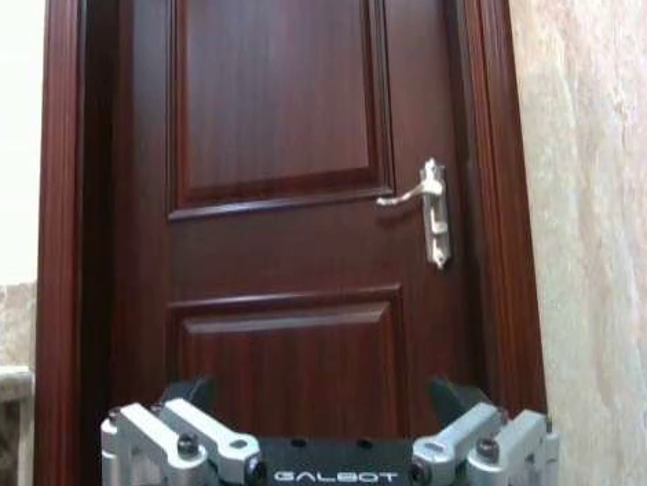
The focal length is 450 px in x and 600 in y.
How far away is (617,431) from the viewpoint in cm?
67.1

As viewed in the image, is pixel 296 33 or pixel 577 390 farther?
pixel 296 33

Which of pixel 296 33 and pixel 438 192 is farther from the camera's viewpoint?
pixel 296 33

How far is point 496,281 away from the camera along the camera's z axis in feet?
2.305

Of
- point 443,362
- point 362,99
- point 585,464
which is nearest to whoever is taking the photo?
point 585,464

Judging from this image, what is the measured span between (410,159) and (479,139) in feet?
0.467

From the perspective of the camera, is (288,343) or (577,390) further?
(288,343)

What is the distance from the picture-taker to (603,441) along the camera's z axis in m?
0.672

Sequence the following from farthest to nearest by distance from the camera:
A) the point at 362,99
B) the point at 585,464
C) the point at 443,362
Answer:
the point at 362,99 → the point at 443,362 → the point at 585,464

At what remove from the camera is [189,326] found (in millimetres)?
872

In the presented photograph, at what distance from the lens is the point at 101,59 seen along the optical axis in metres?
0.874

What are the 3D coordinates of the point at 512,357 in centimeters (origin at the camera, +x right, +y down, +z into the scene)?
(28.1, 12.8, 68.6)

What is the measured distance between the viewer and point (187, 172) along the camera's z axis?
90.5cm

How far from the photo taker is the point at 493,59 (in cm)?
73.3

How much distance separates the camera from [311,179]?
87.1 centimetres

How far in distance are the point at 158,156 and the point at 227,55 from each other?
0.695 feet

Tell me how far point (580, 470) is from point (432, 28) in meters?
0.608

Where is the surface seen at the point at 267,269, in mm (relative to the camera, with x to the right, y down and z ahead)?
(-109, 37, 864)

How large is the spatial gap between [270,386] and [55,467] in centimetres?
38.0

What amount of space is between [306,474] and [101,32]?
94.1 centimetres

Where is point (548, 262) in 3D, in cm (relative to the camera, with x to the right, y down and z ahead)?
(34.3, 2.2, 70.5)

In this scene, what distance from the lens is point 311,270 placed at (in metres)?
0.853

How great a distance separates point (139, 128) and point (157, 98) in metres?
0.061
